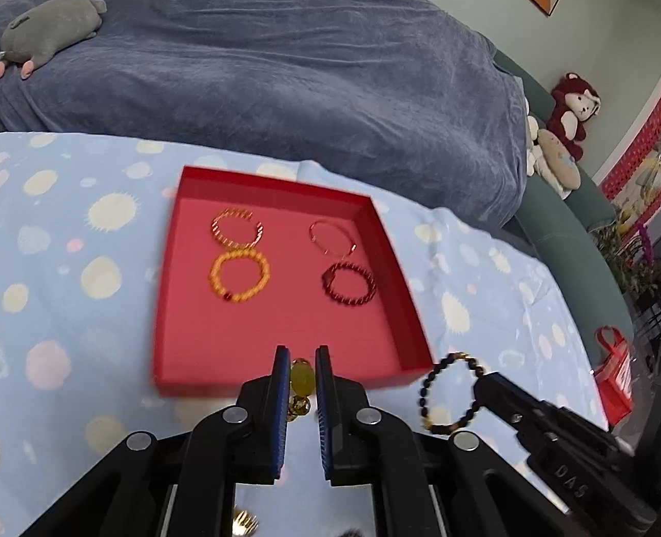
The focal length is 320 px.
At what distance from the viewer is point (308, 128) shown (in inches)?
32.33

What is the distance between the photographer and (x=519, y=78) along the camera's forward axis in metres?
1.221

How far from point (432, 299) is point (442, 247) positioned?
111mm

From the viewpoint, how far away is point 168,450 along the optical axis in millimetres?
61

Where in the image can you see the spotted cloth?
[19, 298]

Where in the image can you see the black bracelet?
(453, 393)

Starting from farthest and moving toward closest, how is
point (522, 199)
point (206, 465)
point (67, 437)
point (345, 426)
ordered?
point (522, 199)
point (67, 437)
point (345, 426)
point (206, 465)

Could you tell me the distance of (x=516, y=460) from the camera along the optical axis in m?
0.295

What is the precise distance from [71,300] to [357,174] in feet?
2.832

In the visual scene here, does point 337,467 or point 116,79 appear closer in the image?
point 337,467

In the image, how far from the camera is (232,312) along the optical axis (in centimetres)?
28.4

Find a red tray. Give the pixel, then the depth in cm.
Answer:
[284,315], 30.6 cm

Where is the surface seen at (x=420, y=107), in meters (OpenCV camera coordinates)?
(0.362, -0.627, 1.089)

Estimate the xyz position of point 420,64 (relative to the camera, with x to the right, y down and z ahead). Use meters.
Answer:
(0.391, -0.843, 1.077)

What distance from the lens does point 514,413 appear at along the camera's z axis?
0.466ft

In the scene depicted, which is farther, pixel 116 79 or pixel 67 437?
pixel 116 79

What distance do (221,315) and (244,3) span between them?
1166 millimetres

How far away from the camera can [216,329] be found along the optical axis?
0.267 m

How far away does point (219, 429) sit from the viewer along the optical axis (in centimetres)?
6.6

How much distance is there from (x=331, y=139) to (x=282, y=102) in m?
0.177
